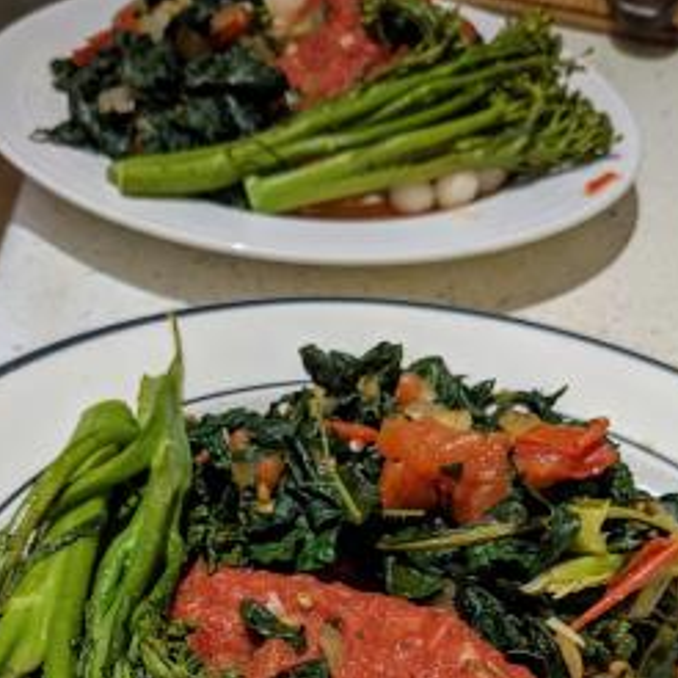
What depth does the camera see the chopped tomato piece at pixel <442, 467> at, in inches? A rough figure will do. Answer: roughly 22in
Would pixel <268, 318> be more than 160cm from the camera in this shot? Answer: no
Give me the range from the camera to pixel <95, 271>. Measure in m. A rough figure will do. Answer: roughly 0.73m
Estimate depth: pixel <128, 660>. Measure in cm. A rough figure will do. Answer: roughly 52cm
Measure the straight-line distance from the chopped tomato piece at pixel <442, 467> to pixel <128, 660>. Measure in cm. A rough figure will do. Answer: roughly 11cm
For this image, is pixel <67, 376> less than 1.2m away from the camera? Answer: yes
